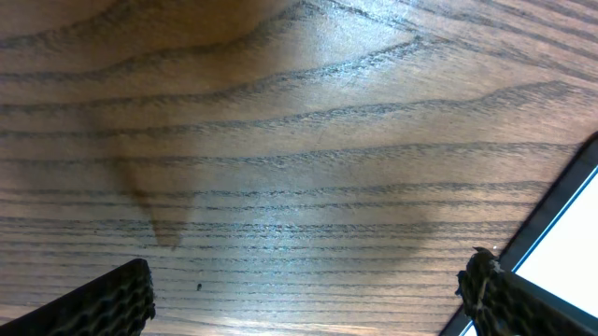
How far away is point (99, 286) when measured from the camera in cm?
7.3

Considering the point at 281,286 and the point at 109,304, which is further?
the point at 281,286

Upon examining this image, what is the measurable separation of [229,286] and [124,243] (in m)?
0.042

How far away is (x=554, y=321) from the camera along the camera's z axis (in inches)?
2.38

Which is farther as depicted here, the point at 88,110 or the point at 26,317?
the point at 88,110

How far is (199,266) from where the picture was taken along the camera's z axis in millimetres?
113

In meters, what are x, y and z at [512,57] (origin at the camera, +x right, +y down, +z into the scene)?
(0.063, -0.033, 0.089)

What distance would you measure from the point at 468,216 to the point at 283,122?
0.261 ft

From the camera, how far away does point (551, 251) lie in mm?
124

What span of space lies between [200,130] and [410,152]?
0.067 m

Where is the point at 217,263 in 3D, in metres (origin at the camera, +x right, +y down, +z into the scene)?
(-0.031, 0.035, 0.113)

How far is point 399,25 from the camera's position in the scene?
0.268 feet

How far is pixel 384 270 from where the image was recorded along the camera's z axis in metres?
0.124

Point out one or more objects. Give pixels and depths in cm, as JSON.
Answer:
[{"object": "phone", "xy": [571, 251], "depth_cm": 12.4}]

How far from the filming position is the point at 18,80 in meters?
0.079

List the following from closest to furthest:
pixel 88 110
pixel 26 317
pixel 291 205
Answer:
pixel 26 317 → pixel 88 110 → pixel 291 205

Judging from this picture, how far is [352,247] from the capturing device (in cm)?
11.6

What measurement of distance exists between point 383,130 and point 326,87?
0.023 meters
